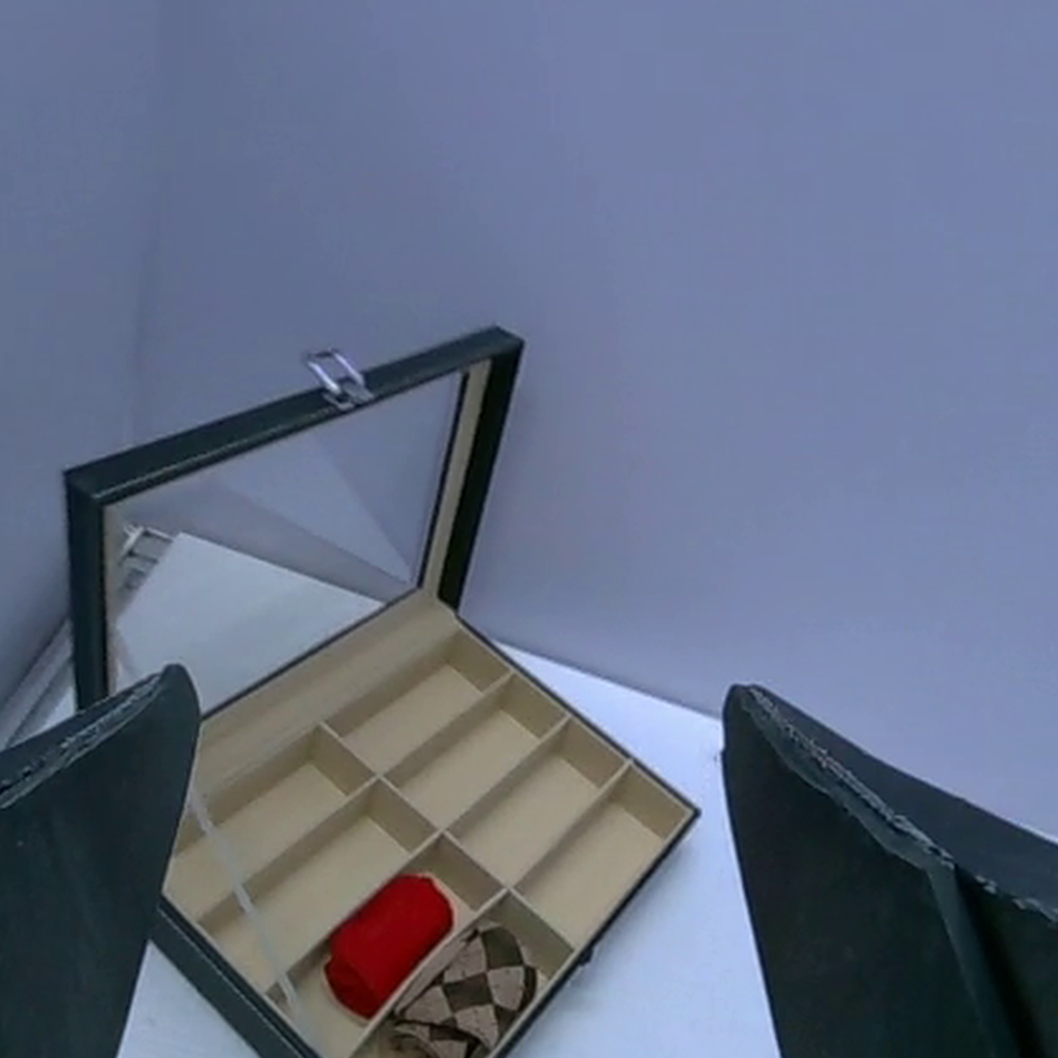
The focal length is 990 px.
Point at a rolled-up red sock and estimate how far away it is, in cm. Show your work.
Pixel: (407, 917)
Edges: (335, 993), (438, 889)
Span in the image = sqrt((438 - 335)**2 + (993 - 889)**2) = 146 px
True span ~ 8.7 cm
Distance from the camera = focal length * true span / span in the image = 990 * 8.7 / 146 = 59.0 cm
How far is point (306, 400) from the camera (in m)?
0.54
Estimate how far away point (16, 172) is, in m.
0.50
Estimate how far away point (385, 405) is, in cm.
59.5
